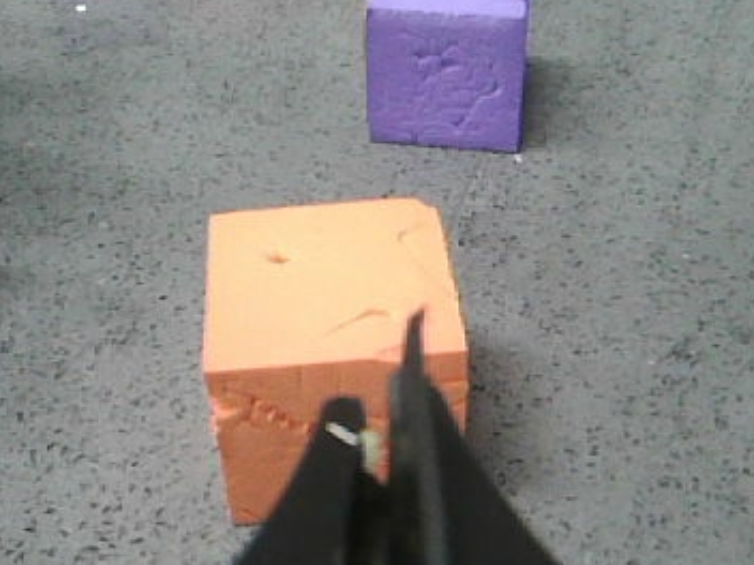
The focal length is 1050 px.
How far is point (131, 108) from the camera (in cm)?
44.4
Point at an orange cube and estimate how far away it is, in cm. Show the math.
Pixel: (318, 285)
Edge pixels: (204, 373), (464, 330)
Span in pixels = √((464 - 204)² + (373 - 330)²) = 264 px
True span ≈ 6.3 cm
Depth = focal length · true span / span in pixels = 1050 · 6.3 / 264 = 25.1 cm
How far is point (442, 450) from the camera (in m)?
0.10
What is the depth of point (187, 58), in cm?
47.4
